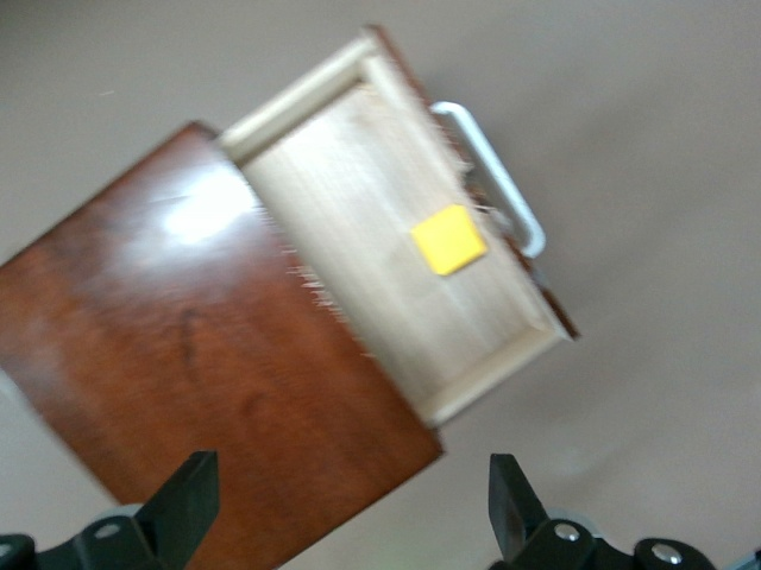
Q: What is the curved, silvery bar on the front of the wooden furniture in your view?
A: It's a drawer handle.
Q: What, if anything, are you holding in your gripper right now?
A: I'm not holding anything; my gripper's jaws are apart and empty.
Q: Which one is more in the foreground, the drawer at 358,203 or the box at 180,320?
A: the box
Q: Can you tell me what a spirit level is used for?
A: It's used to check whether a surface is perfectly horizontal or vertical.
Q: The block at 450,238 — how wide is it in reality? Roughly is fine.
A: 56 mm
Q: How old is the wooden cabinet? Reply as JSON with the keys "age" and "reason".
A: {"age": null, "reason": "The photo can't show how old the cabinet is."}
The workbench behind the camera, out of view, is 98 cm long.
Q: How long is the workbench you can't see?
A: 98 cm
